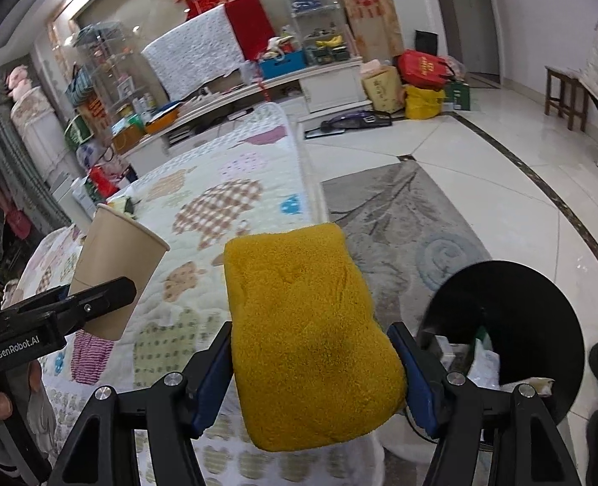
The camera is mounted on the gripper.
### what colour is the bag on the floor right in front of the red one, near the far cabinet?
yellow

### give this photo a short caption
robot gripper holding a fuzzy block beside a bed

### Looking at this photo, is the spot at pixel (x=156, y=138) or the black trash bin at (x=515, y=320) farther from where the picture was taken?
The spot at pixel (x=156, y=138)

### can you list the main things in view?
yellow fuzzy block, gripper jaws, paper cup, patchwork bedspread, black bin, rug, wooden stool, bags, cabinet

